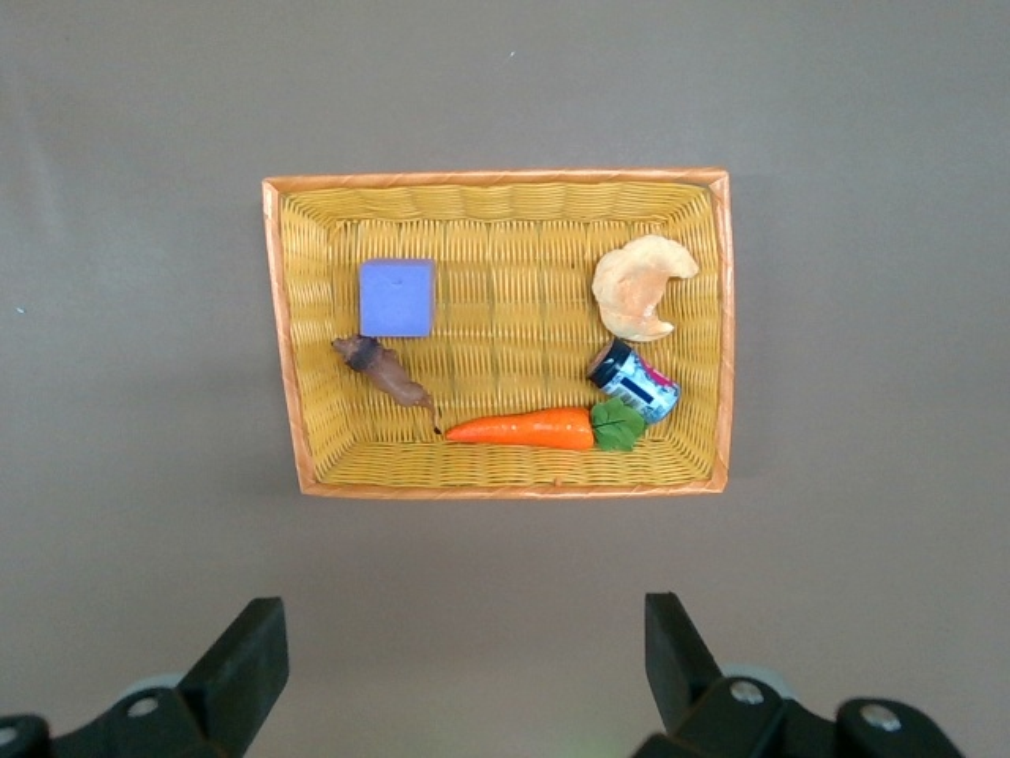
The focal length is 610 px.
If the photo were a map with north at the top, would the carrot at (556, 427) be north of the purple cube at (398, 288)?
Answer: No.
If this image were rotated a full 360 degrees, on which side of the purple cube at (398, 288) would the carrot at (556, 427) be, left or right?
Answer: Right.
If you resized a life-size image of the yellow woven tray at (516, 240) to match the actual dimensions of the purple cube at (398, 288), would you be enlarging it?
Answer: No.
In 'from the camera, the purple cube at (398, 288) is on the ___ of the carrot at (556, 427)', which option is incorrect, right or left?
Answer: Right.
Viewed upside down, would the purple cube at (398, 288) look higher in the photo than the carrot at (556, 427)?
Answer: No.
